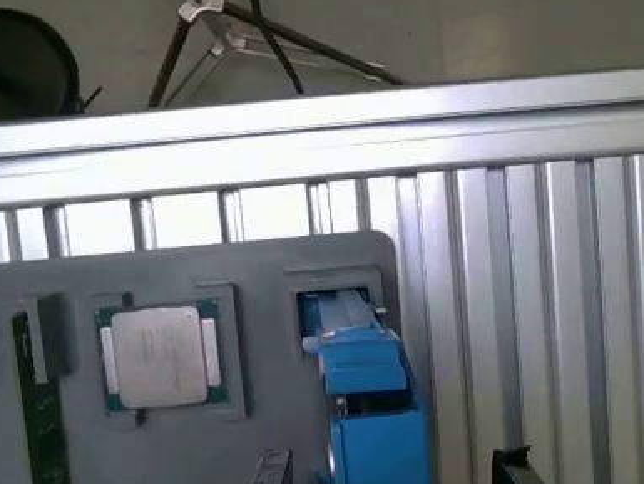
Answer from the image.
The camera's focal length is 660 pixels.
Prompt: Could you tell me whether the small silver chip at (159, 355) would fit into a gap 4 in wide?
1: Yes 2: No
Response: 1

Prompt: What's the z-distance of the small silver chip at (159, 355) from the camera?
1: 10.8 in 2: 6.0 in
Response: 1

